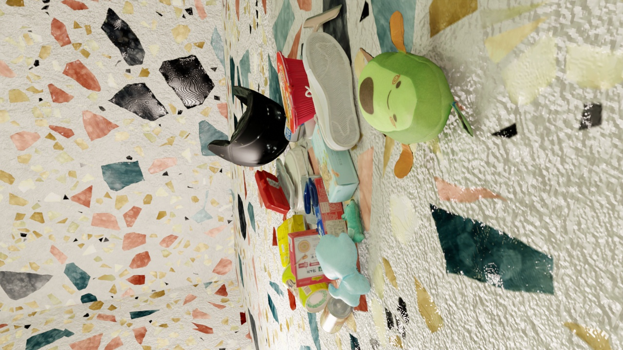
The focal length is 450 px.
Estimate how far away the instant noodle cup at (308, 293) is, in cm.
120.2
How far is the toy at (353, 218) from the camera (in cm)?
92.7
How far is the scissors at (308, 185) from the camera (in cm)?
104.6
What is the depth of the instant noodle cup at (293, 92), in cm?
104.6
